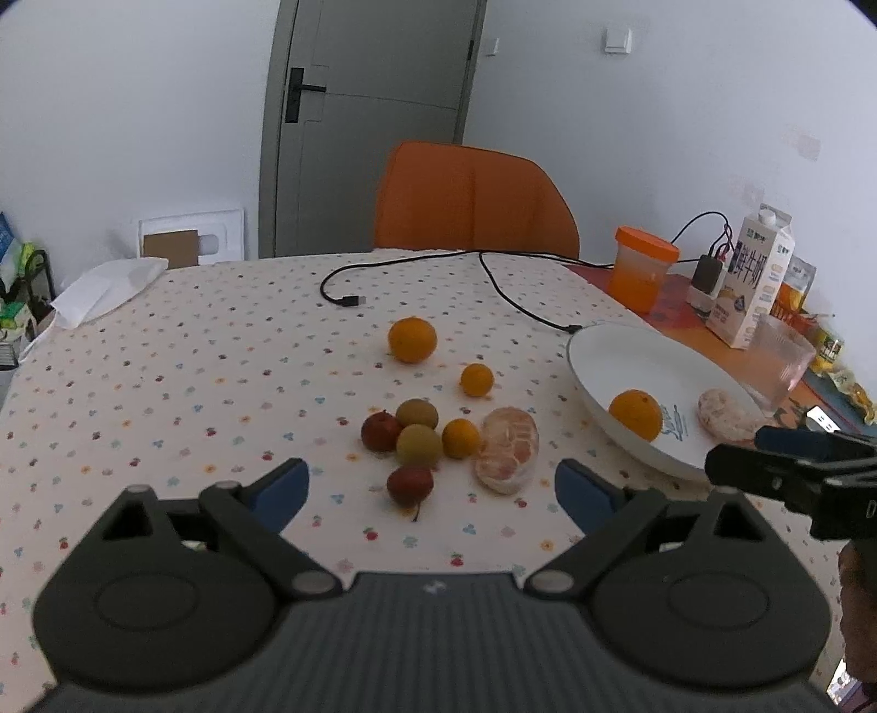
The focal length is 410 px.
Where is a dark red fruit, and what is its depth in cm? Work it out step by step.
Position in the image: (382, 429)
Opposite edges: (373, 450), (387, 412)
Apparent size = √((387 - 373)² + (450 - 412)²) = 40 px
Actual size ≈ 2.5 cm
Depth = focal length × actual size / apparent size = 410 × 2.5 / 40 = 25.6 cm
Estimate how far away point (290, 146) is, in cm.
138.7
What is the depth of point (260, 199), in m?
1.46
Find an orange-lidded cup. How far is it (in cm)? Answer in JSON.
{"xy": [644, 258], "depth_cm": 50.5}
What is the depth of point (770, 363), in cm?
33.2
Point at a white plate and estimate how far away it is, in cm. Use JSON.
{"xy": [610, 357], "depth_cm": 35.7}
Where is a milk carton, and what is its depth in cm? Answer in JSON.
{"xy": [762, 251], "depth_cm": 43.3}
